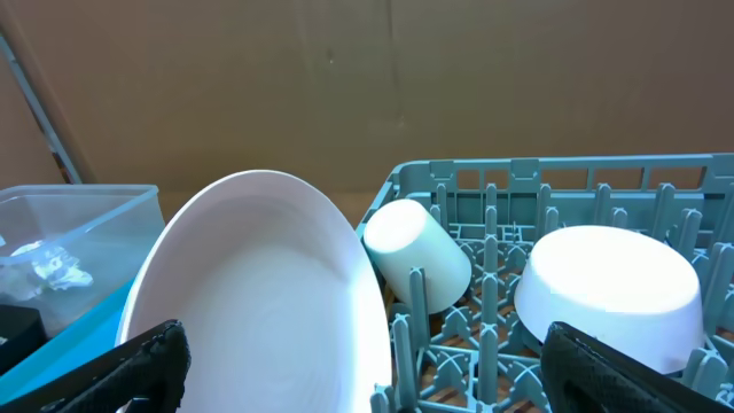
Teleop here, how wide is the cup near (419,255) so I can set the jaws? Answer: 6.3 centimetres.
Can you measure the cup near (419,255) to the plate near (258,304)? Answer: 13.4 centimetres.
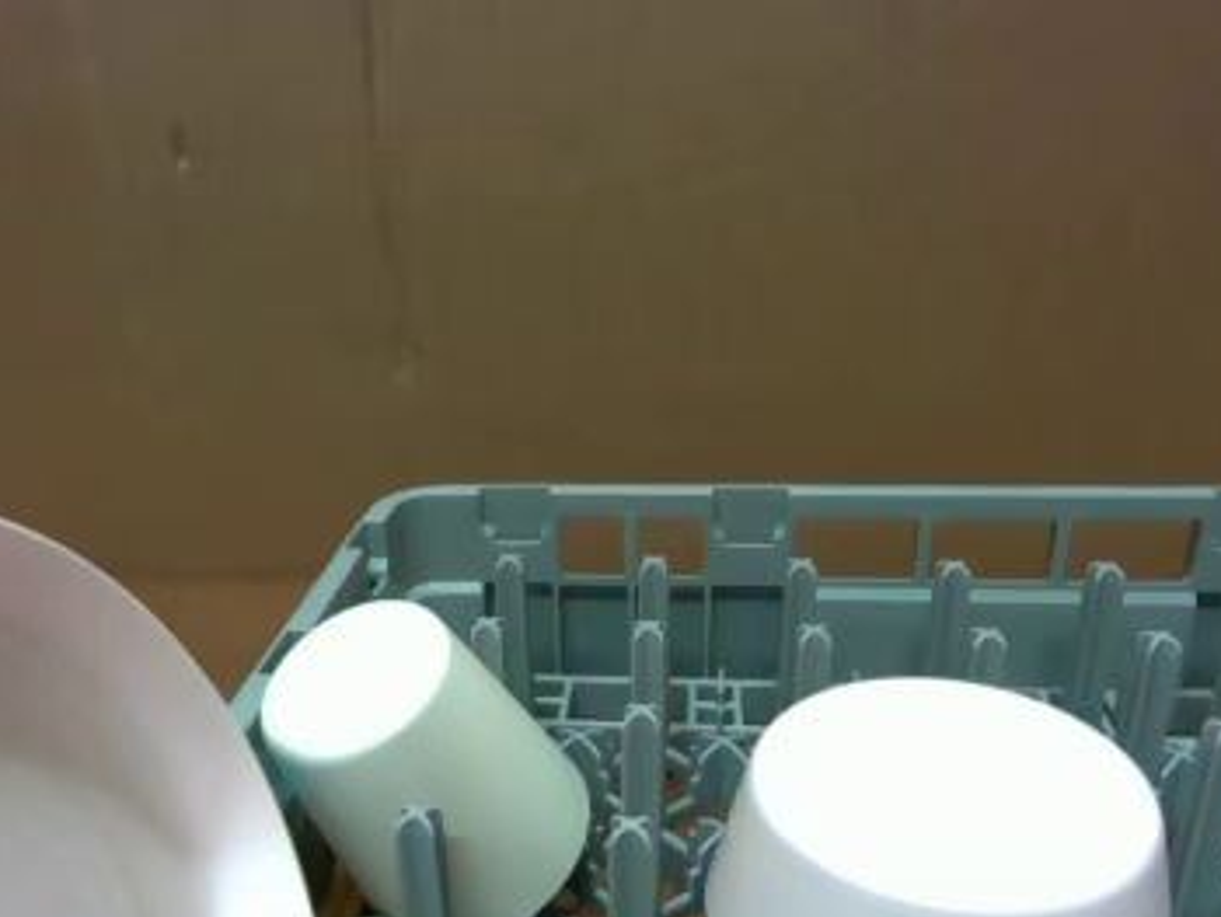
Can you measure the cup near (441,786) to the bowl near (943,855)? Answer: 12.4 centimetres.
